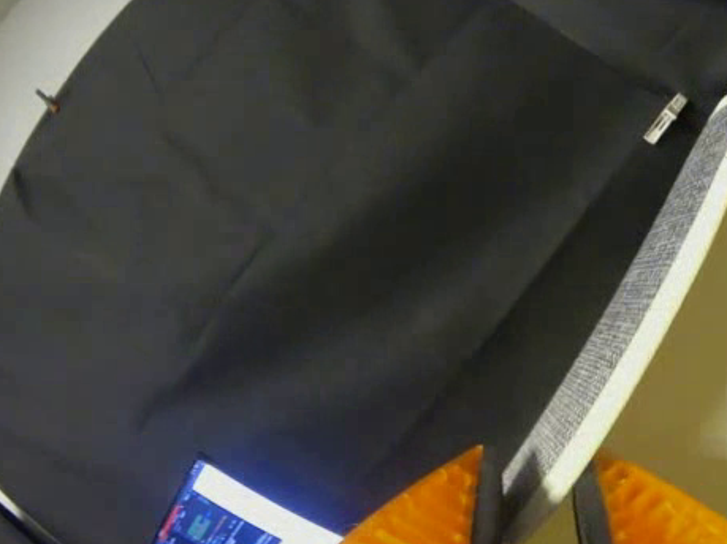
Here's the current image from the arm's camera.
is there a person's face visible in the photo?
no, no face in view
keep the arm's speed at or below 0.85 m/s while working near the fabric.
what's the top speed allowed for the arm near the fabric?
0.85 m/s
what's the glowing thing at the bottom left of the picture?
a lit-up screen
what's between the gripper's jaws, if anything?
a white edge with grey woven-looking material beside it
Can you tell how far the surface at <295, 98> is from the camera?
95.4 cm.
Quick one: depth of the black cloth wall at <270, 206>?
94.3 cm.
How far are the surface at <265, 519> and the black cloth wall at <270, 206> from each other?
62.6 cm.
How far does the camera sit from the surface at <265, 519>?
79.2 cm.
